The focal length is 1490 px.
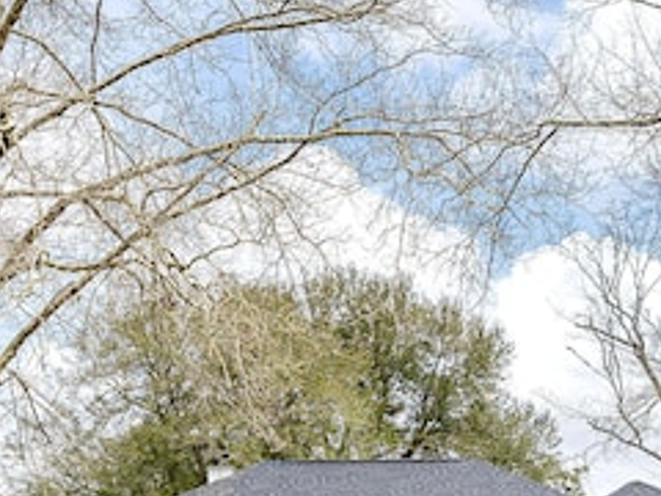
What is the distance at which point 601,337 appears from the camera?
3344 centimetres

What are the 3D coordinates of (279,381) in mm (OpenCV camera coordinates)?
(-504, 1321, 14613)

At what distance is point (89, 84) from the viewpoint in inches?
603

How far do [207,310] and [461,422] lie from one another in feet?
103

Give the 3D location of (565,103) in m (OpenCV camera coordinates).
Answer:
(2.08, -1.27, 13.30)

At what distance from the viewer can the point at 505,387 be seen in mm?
44814

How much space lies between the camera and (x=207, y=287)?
13579 millimetres

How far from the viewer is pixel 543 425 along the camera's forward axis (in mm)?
44864

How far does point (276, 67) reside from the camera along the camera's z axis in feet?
47.7

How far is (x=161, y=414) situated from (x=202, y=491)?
10448mm

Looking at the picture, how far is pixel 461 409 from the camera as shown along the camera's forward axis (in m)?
44.1

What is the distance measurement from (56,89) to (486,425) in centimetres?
3077

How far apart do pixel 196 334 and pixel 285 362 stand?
2.81 feet

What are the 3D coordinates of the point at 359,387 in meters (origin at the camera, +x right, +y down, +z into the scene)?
(0.85, 4.11, 43.70)

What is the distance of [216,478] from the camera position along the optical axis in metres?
32.3

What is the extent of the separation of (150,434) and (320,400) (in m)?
5.06

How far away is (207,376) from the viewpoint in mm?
14013
